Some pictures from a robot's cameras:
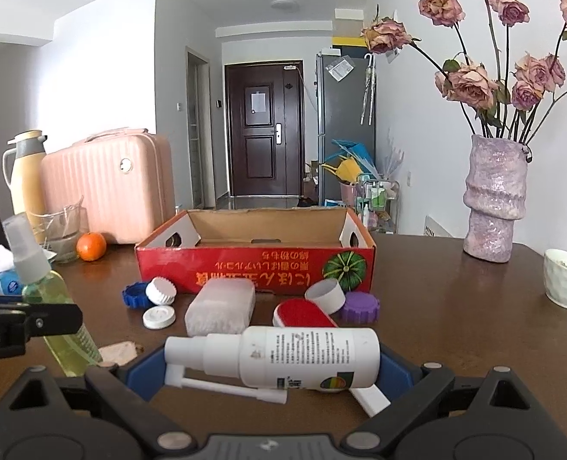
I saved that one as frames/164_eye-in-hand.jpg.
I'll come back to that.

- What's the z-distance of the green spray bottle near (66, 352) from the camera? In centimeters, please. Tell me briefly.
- Somewhere near 16.1 cm.
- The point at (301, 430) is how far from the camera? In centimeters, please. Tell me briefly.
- Its depth is about 21.4 cm.
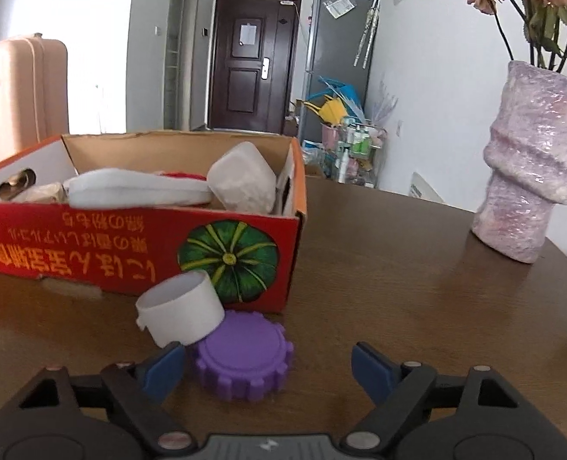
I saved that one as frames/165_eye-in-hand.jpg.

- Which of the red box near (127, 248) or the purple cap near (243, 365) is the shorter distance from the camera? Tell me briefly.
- Closer: the purple cap
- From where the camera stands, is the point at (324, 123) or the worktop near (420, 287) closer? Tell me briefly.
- The worktop near (420, 287) is nearer the lens.
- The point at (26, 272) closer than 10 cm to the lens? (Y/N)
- N
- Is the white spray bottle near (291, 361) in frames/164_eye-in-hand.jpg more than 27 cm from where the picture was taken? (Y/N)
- N
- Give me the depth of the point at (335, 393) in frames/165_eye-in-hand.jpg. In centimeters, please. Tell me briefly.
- That's 15.3 cm.
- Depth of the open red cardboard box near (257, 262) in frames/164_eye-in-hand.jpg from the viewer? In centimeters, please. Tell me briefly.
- Maybe 41.4 cm.
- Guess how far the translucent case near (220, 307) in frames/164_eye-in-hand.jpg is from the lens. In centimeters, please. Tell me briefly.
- Maybe 32.7 cm.
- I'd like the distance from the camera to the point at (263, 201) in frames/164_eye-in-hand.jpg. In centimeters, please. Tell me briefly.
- Looks like 470.0 cm.
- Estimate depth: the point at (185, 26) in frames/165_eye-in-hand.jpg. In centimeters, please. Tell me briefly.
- Depth: 323.6 cm.
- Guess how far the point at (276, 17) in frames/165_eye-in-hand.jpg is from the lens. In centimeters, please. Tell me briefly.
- 377.0 cm from the camera.
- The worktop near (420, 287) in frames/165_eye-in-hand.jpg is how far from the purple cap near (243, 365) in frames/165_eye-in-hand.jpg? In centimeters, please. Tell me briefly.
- Looks like 17.6 cm.
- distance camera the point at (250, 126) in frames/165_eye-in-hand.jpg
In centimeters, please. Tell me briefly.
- The camera is 454.8 cm from the point at (250, 126) in frames/165_eye-in-hand.jpg.
